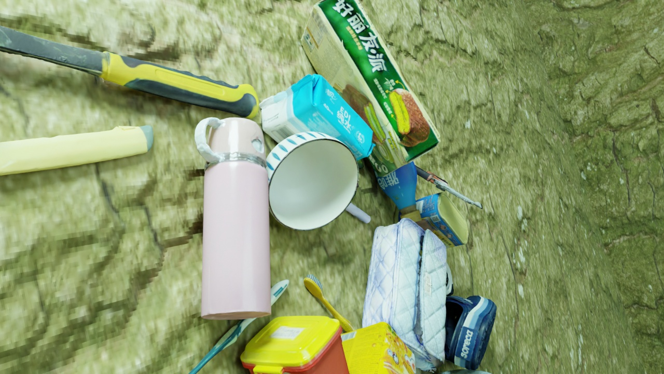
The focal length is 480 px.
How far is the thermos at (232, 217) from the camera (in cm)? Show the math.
Opposite edges: (230, 117), (237, 319)
True size across the view ≈ 19.9 cm
Size in pixels = √((237 - 230)² + (319 - 117)²) = 202 px
Distance = focal length × true size / size in pixels = 480 × 19.9 / 202 = 47.3 cm
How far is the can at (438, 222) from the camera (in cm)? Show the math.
Opposite edges: (426, 196), (464, 244)
True size across the view ≈ 10.2 cm
Size in pixels = √((464 - 426)² + (244 - 196)²) = 61 px
Distance = focal length × true size / size in pixels = 480 × 10.2 / 61 = 80.3 cm
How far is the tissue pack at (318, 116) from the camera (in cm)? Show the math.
Opposite edges: (259, 105), (371, 130)
True size across the view ≈ 14.8 cm
Size in pixels = √((371 - 259)² + (130 - 105)²) = 115 px
Distance = focal length × true size / size in pixels = 480 × 14.8 / 115 = 61.8 cm
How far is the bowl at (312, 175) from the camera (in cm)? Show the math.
Opposite edges: (310, 131), (310, 229)
True size across the view ≈ 11.6 cm
Size in pixels = 229 - 131 = 98 px
Distance = focal length × true size / size in pixels = 480 × 11.6 / 98 = 56.8 cm
